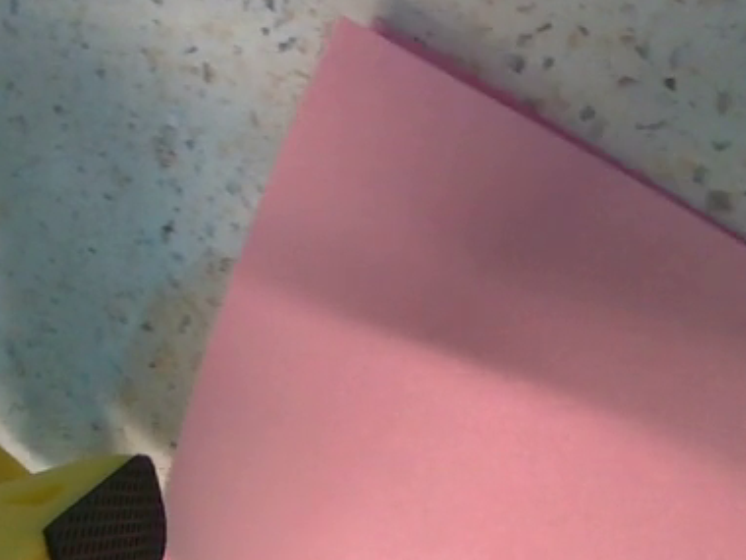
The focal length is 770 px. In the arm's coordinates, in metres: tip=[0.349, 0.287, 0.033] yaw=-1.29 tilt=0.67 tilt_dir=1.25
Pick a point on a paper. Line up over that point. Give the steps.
Paper: at (552, 417)
Where the gripper would land: (551, 433)
Error right in the image ≈ 0.000 m
Error up in the image ≈ 0.002 m
Image right, in the arm's axes = (cos(yaw), sin(yaw)) = (cos(-1.29), sin(-1.29)) = (0.277, -0.961)
Image up, in the arm's axes = (-sin(yaw), cos(yaw)) = (0.961, 0.277)
Move = error right × image right + error up × image up = 0.000 × (0.277, -0.961) + 0.002 × (0.961, 0.277) = (0.002, 0.001) m
Goal = tip + move = (0.349, 0.287) + (0.002, 0.001) = (0.351, 0.288) m
Distance to move = √(0.002² + 0.001²) = 0.002 m
Lined up already (within 0.02 m)? 0.002 < 0.02, so yes
